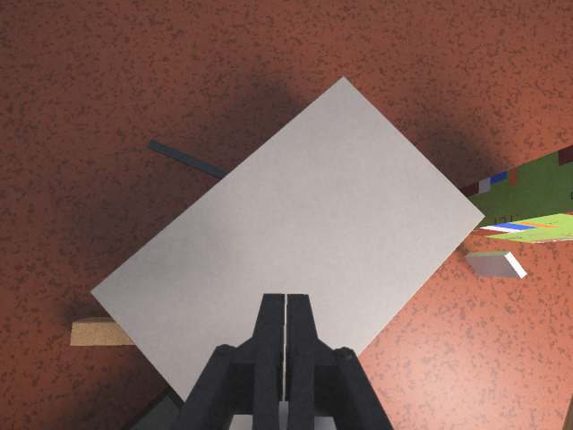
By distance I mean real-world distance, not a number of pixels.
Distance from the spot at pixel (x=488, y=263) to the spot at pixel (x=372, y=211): 0.143 metres
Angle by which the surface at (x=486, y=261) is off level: 90°
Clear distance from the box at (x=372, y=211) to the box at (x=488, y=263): 0.044 metres
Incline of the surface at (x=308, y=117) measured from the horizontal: 0°
